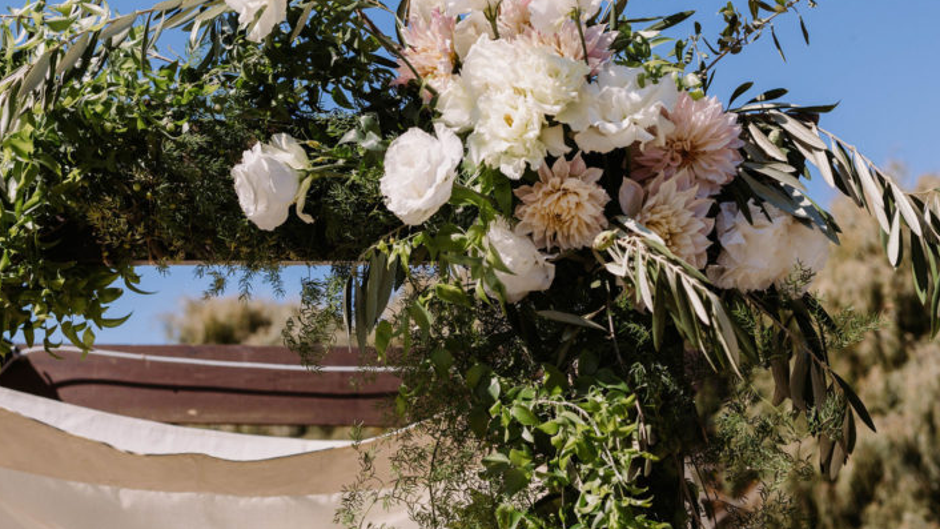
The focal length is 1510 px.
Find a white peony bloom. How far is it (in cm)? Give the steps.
Position in the image: (514, 103)
Endpoints: (487, 164), (539, 45)
Size in the image = sqrt((539 - 487)^2 + (164 - 45)^2) = 130 px
True size: about 11.9 cm
Distance from the camera = focal length * true size / size in the image = 1510 * 11.9 / 130 = 138.2 cm
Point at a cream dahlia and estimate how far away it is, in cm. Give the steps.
Position in the image: (691, 145)
Endpoints: (631, 163), (739, 131)
Size in the image = sqrt((739 - 631)^2 + (163 - 131)^2) = 113 px
True size: about 10.6 cm
Distance from the camera = focal length * true size / size in the image = 1510 * 10.6 / 113 = 141.6 cm
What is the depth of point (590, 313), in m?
1.444
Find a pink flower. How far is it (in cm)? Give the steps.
Position in the image: (557, 36)
Endpoints: (499, 7), (609, 56)
Size in the image = sqrt((609 - 499)^2 + (56 - 7)^2) = 120 px
True size: about 11.3 cm
Distance from the camera = focal length * true size / size in the image = 1510 * 11.3 / 120 = 142.2 cm
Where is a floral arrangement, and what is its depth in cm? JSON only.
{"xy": [538, 128], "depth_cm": 137.0}
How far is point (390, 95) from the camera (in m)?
1.565
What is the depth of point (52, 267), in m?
1.601
